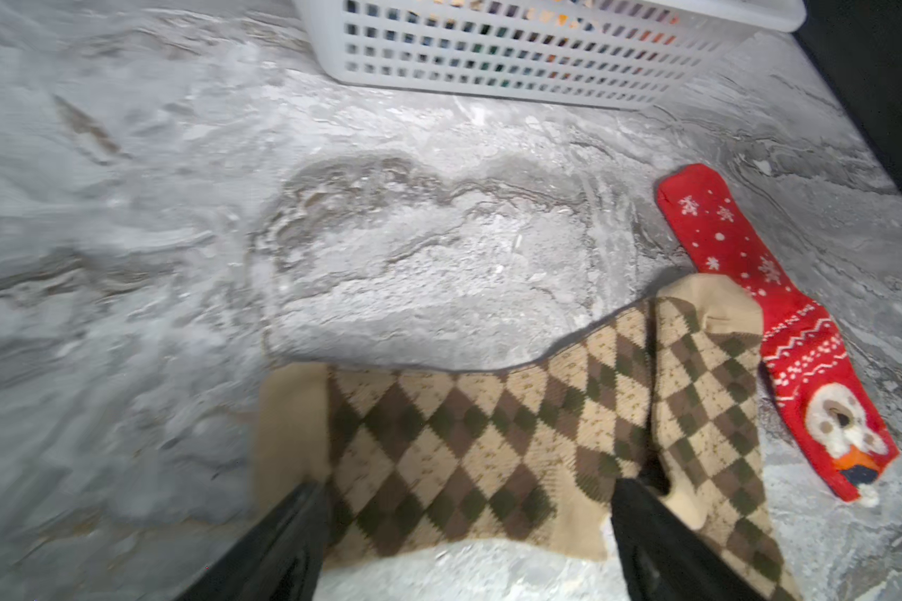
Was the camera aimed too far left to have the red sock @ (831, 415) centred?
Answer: Yes.
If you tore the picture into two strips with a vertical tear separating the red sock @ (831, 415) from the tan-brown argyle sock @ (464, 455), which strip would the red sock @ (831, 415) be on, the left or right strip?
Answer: Right.
